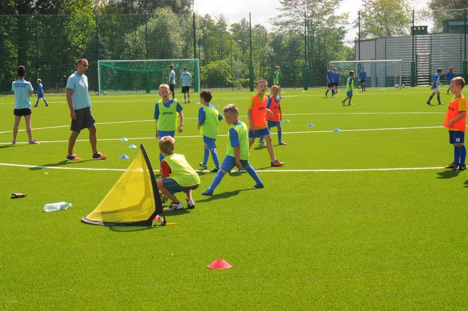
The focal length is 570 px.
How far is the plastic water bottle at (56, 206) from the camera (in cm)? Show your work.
Opposite edges: (43, 208), (71, 204)
Actual size ≈ 39.4 cm
Size in the image = √((71 − 43)² + (208 − 204)²) = 28 px
Depth = focal length × actual size ÷ size in the image = 570 × 39.4 ÷ 28 = 802.1 cm
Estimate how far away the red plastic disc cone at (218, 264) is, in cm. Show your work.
Opposite edges: (207, 265), (232, 265)
Actual size ≈ 23.7 cm
Size in the image = 232 − 207 = 25 px
Depth = focal length × actual size ÷ size in the image = 570 × 23.7 ÷ 25 = 540.4 cm
